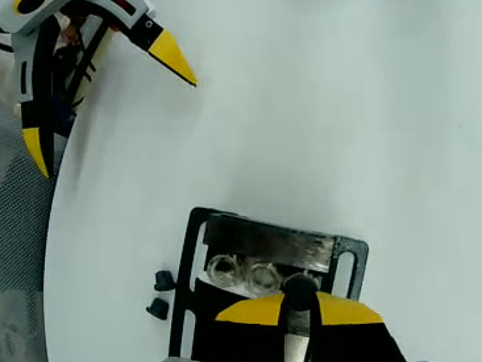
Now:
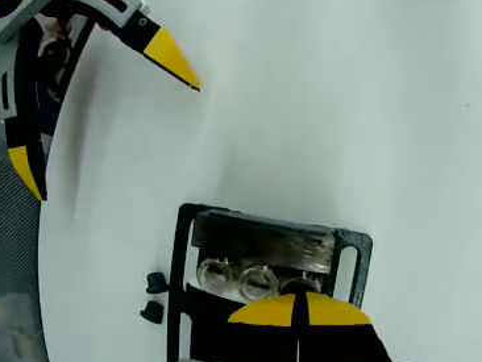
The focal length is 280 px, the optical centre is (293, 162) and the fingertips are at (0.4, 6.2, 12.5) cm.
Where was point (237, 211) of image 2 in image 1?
[244, 216]
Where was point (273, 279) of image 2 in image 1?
[277, 276]
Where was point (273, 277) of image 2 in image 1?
[276, 274]
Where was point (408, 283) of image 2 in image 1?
[402, 288]
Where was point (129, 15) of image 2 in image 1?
[137, 17]
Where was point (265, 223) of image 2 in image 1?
[269, 225]
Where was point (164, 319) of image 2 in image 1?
[169, 316]
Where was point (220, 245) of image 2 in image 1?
[229, 244]
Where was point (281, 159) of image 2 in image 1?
[285, 169]
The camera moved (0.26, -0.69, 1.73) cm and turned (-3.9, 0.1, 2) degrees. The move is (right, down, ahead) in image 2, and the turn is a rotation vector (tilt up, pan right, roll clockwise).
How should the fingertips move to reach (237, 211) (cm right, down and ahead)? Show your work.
Match in image 1: (244, 216)
Lens distortion: small
Without the rotation = (244, 216) rotated by (3.9, -0.1, -2) degrees = (246, 198)
Disparity in y = 198 − 211 = -13 px
Pixels from centre = 198 − 162 = 36 px
Depth = (focal length × move down − pixels from centre × move ahead) ÷ disparity = (280 × (-0.69) − 36 × 1.73) ÷ (-13) = (-193.2 − 62.28) ÷ (-13) = -255.48 ÷ (-13) = 19.7 cm
Right of the camera = (x − centre x) × depth ÷ focal length = (237 − 293) × 19.7 ÷ 280 = -3.9 cm
Down from the camera = (y − centre y) × depth ÷ focal length = (211 − 162) × 19.7 ÷ 280 = 3.4 cm
Offset = (right, down, depth) − fingertips = (-3.9, 3.4, 19.7) − (0.4, 6.2, 12.5) = (-4.3, -2.8, 7.2) cm
Would the fingertips close on that exact spot? no
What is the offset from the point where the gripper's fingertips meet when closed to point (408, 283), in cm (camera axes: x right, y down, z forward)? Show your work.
Match in image 1: (402, 288)
Lens distortion: large, but it mostly cancels out here
Without the rotation = (402, 288) rotated by (3.9, -0.1, -2) degrees = (402, 262)
Disparity in y = 262 − 283 = -21 px
Pixels from centre = 262 − 162 = 100 px
Depth = (focal length × move down − pixels from centre × move ahead) ÷ disparity = (280 × (-0.69) − 100 × 1.73) ÷ (-21) = (-193.2 − 173) ÷ (-21) = -366.2 ÷ (-21) = 17.4 cm
Right of the camera ≈ 8.2 cm
Down from the camera ≈ 8.7 cm
Offset = (right, down, depth) − fingertips = (8.2, 8.7, 17.4) − (0.4, 6.2, 12.5) = (7.8, 2.5, 4.9) cm
Would the fingertips close on that exact spot? no
